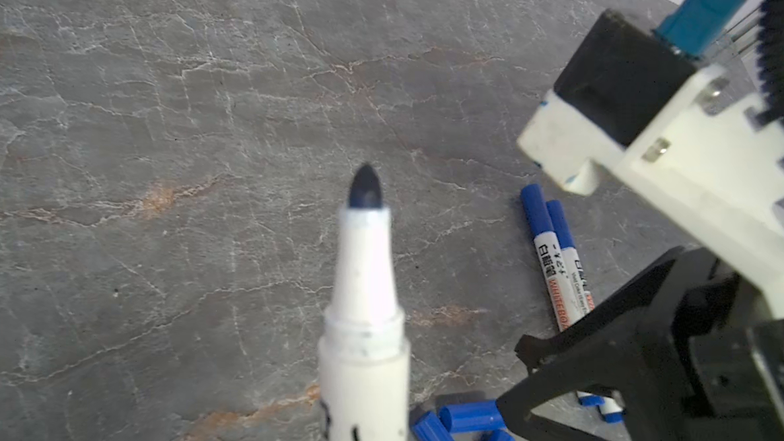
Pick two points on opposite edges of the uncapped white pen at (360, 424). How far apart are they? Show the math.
Real span ≈ 1.2 cm
Endpoints: (324, 424), (408, 424)
Span in pixels = 408 - 324 = 84 px
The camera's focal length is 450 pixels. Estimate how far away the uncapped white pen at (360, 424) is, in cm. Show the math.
Distance = focal length × real span / span in pixels = 450 × 1.2 / 84 = 6.4 cm
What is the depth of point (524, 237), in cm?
29.6
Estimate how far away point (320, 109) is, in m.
0.268
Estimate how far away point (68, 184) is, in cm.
19.6
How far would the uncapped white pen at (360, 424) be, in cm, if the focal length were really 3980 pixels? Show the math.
Distance = focal length × real span / span in pixels = 3980 × 1.2 / 84 = 56.9 cm
